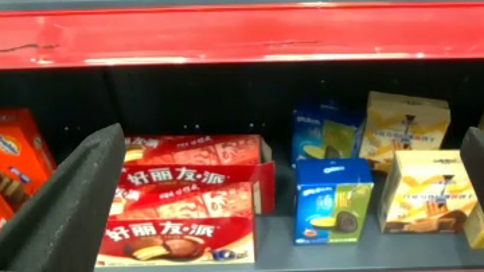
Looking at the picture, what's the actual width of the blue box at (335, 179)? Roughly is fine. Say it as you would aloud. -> Ten centimetres.
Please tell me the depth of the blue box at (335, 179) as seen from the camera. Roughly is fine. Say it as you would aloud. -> Fifty-seven centimetres.
